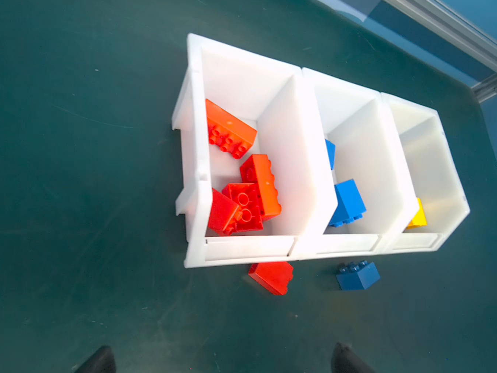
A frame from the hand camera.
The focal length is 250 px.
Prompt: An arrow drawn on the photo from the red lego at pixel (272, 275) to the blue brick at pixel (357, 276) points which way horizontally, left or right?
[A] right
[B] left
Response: [A] right

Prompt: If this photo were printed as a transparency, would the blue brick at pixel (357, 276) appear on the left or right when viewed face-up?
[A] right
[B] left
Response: [A] right

